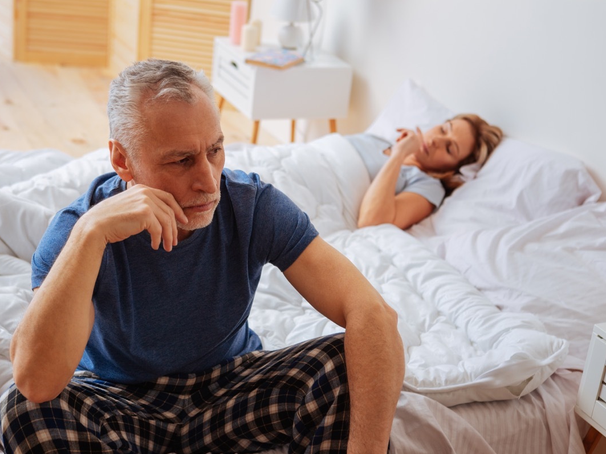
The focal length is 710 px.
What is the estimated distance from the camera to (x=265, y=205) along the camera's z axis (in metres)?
1.33

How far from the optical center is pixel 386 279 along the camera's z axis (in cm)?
189

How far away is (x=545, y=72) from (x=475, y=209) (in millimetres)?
508

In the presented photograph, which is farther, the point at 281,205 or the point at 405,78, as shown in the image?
the point at 405,78

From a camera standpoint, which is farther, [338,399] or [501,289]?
[501,289]

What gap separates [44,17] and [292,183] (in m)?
3.31

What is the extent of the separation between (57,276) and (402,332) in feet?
2.74

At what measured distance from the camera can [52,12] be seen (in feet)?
15.5

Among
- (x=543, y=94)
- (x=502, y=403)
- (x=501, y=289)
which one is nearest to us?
(x=502, y=403)

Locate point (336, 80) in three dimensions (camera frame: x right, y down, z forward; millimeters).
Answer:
(149, -665, 3211)

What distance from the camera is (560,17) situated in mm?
2205

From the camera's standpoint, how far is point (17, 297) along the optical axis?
1582mm

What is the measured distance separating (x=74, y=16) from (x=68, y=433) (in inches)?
167

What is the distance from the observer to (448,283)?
1.84 meters

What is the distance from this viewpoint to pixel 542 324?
1.69 meters

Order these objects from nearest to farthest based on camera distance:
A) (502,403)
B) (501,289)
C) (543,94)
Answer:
1. (502,403)
2. (501,289)
3. (543,94)

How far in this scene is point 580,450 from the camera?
148 cm

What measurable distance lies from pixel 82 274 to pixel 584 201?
5.02 feet

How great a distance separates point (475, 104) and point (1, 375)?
6.13 ft

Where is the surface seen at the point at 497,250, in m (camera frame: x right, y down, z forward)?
(0.53, 0.07, 1.96)

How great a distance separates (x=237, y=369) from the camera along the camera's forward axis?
4.48 ft

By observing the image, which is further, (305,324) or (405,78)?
(405,78)

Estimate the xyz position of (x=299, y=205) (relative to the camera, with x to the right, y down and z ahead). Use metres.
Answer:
(-0.01, -0.06, 2.12)
